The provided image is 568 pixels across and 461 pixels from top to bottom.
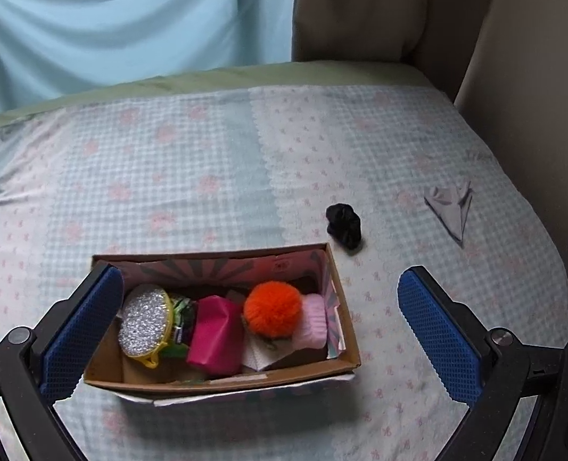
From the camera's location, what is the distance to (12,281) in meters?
0.44

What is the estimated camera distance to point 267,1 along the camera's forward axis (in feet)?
2.71

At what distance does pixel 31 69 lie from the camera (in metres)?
0.78

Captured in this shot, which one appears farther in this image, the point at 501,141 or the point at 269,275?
the point at 501,141

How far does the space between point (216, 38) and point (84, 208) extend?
709 millimetres

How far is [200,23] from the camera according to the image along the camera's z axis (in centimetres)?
84.3

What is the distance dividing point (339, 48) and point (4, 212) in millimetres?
952

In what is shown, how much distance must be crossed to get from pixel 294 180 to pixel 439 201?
0.29m

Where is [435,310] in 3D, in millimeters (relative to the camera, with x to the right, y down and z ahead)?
(47, 26, 92)

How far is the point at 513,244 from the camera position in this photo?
0.54m

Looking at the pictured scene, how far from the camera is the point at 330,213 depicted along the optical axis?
536 millimetres

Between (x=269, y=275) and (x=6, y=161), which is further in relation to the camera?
(x=6, y=161)

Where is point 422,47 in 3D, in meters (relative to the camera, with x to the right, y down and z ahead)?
(0.432, -0.528, 0.811)

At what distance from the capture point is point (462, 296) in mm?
493

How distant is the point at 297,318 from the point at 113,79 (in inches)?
39.18

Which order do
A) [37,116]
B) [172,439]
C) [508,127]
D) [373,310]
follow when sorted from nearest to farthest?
[172,439] < [373,310] < [37,116] < [508,127]

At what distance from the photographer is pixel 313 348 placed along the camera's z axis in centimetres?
44.0

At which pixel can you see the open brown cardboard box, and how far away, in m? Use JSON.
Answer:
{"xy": [347, 317], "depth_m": 0.381}
